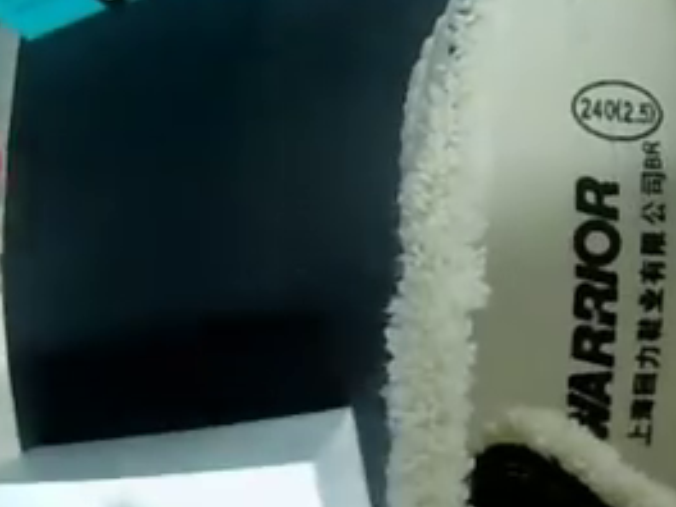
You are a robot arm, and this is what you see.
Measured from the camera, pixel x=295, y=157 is 40.1 cm away.
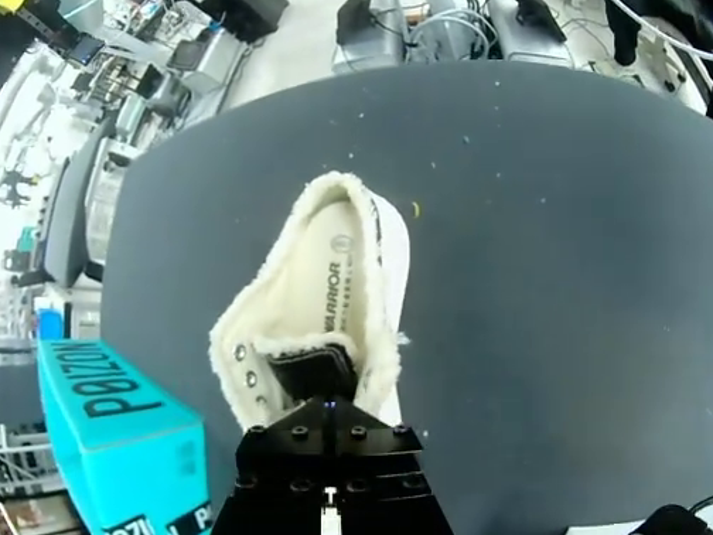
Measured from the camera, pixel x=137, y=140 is 206.7 cm away.
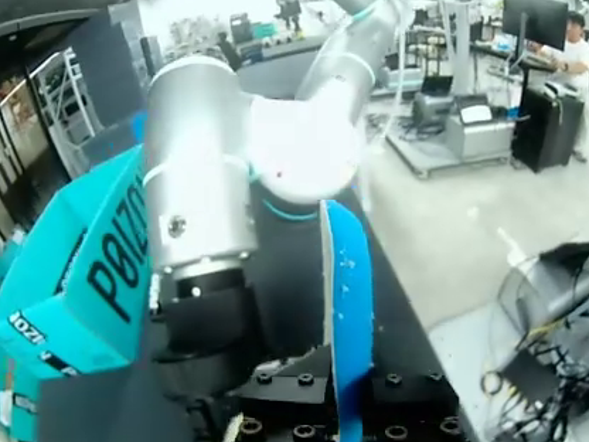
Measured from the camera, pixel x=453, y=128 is 162.8 cm away.
